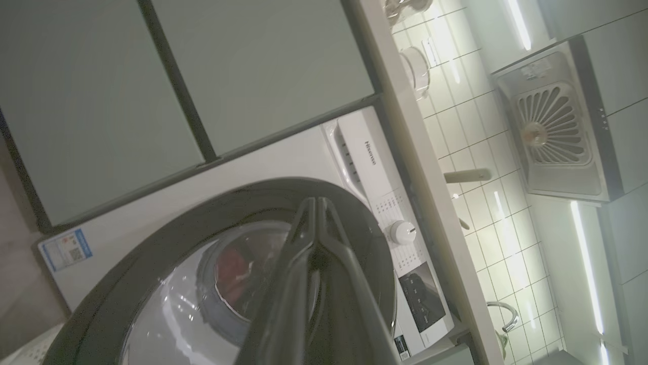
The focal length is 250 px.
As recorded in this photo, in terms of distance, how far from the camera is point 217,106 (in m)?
0.52

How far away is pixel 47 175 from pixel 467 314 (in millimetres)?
1019

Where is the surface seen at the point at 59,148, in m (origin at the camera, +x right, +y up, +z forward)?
(-0.567, 0.055, 0.516)

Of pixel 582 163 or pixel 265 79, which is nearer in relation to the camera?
pixel 265 79

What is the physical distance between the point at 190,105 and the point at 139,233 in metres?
0.30

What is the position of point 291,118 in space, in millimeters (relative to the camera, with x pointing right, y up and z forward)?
(-65, 116, 521)

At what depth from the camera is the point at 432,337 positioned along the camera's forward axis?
607 millimetres

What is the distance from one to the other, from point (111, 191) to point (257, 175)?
319 mm

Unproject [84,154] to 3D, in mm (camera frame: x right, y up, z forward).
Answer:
(-510, 42, 518)

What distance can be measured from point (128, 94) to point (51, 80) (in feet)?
0.58

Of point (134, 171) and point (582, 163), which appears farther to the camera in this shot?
point (582, 163)

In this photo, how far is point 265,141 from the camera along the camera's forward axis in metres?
0.53

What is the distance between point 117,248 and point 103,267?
0.06m

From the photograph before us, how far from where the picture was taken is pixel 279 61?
51.4 cm

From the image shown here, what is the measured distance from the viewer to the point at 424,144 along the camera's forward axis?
0.53 meters

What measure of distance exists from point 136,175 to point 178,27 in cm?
32.1

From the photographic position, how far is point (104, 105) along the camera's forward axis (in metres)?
0.51

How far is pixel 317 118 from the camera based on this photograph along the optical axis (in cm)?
52.6

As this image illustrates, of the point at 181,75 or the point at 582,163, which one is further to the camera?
the point at 582,163

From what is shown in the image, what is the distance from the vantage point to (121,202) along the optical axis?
0.53 metres

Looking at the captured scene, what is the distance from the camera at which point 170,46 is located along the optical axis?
0.51 metres
